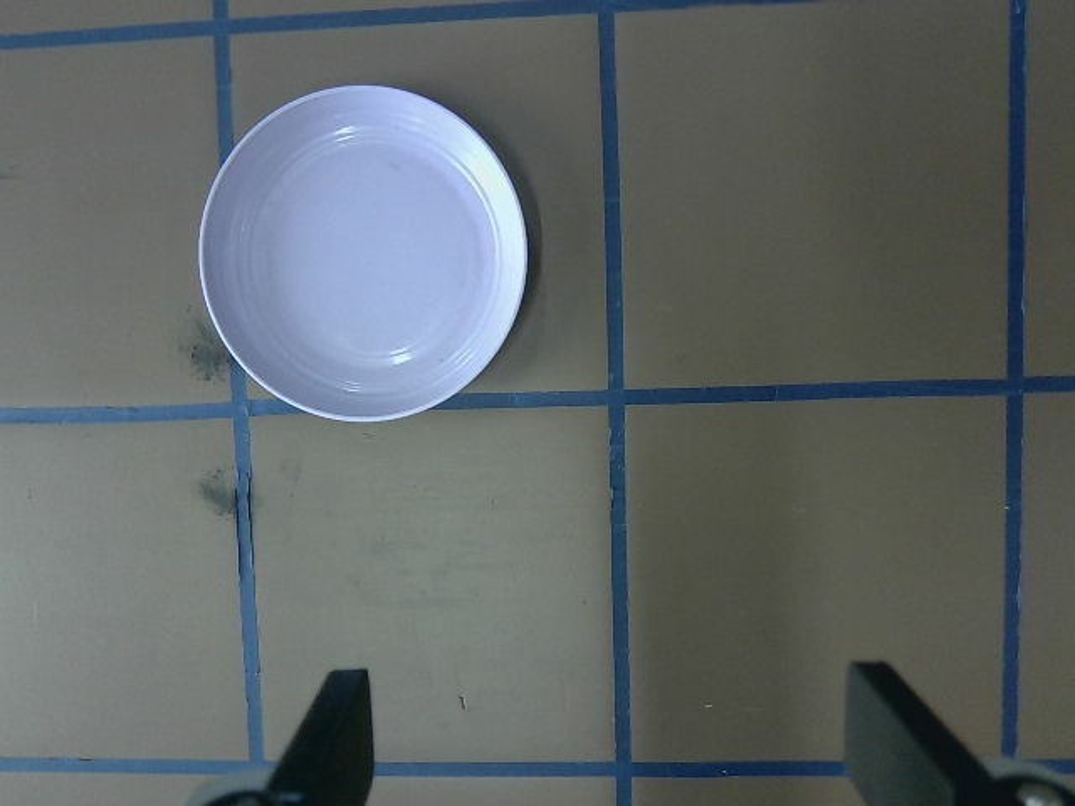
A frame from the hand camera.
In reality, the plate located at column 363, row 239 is 19.7 cm wide.
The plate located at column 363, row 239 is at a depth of 48.4 cm.
